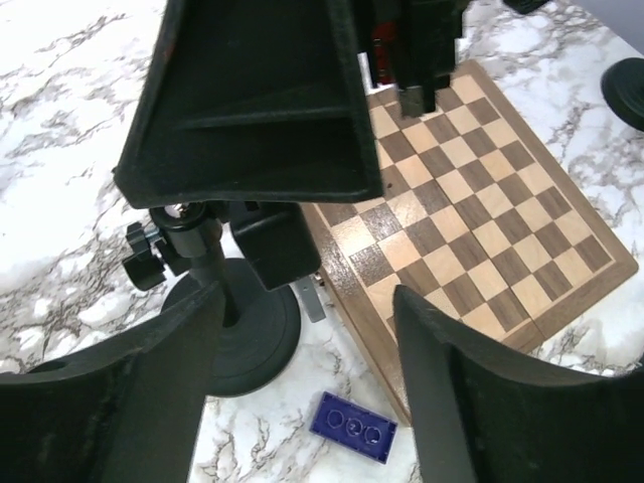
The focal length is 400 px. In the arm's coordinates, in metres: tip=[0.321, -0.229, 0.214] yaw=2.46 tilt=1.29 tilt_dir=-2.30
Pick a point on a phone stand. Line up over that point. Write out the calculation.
Phone stand: at (247, 341)
Going straight down, the gripper lands at: (283, 362)
Error right in the image ≈ -0.030 m
Error up in the image ≈ 0.014 m
Image right, in the arm's axes = (cos(yaw), sin(yaw)) = (cos(2.46), sin(2.46)) = (-0.777, 0.630)
Image up, in the arm's axes = (-sin(yaw), cos(yaw)) = (-0.630, -0.777)
Move = error right × image right + error up × image up = -0.030 × (-0.777, 0.630) + 0.014 × (-0.630, -0.777) = (0.014, -0.030) m
New position = tip + move = (0.321, -0.229) + (0.014, -0.030) = (0.335, -0.259) m
Distance to move = √(0.014² + (-0.030)²) = 0.033 m
Already lined up (within 0.02 m)? 0.033 ≥ 0.02, so no
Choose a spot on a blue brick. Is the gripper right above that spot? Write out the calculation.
Blue brick: at (352, 428)
Going straight down, the gripper lands at: (283, 362)
Error right in the image ≈ 0.055 m
Error up in the image ≈ -0.049 m
Image right, in the arm's axes = (cos(yaw), sin(yaw)) = (cos(2.46), sin(2.46)) = (-0.777, 0.630)
Image up, in the arm's axes = (-sin(yaw), cos(yaw)) = (-0.630, -0.777)
Move = error right × image right + error up × image up = 0.055 × (-0.777, 0.630) + (-0.049) × (-0.630, -0.777) = (-0.012, 0.073) m
New position = tip + move = (0.321, -0.229) + (-0.012, 0.073) = (0.309, -0.156) m
Distance to move = √((-0.012)² + 0.073²) = 0.074 m
Lined up (within 0.02 m)? 0.074 ≥ 0.02, so no
